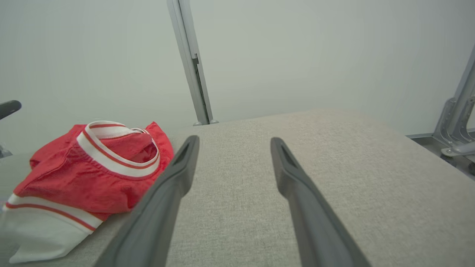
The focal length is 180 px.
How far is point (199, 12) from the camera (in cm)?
57.6
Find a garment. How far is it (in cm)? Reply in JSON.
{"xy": [98, 167], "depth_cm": 18.3}
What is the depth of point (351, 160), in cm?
26.7
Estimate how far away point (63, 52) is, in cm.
62.1
